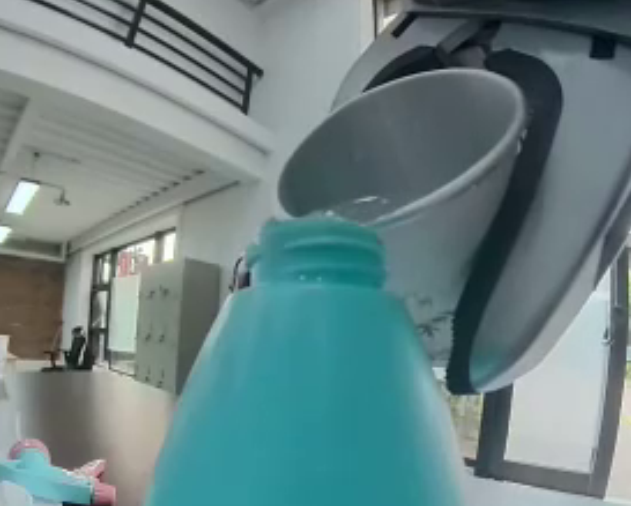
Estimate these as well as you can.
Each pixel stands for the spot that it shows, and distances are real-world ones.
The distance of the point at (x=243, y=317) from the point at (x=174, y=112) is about 2.9 meters.
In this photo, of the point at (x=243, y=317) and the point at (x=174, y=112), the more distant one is the point at (x=174, y=112).
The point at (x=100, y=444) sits 0.3 meters from the camera.
